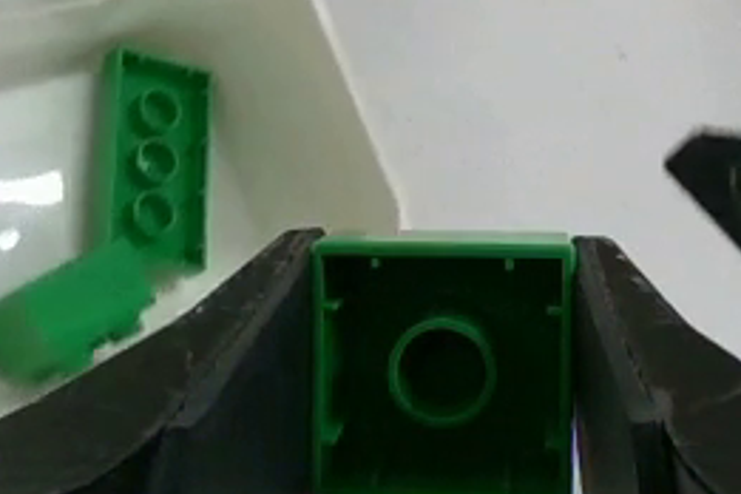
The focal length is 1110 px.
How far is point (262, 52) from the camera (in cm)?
32.9
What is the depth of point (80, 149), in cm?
31.4
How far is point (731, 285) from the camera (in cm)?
53.8
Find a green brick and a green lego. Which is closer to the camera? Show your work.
Green brick: pixel (151, 100), depth ≈ 32.7 cm
Green lego: pixel (441, 333), depth ≈ 13.1 cm
Depths: 13.1 < 32.7
Closer: green lego
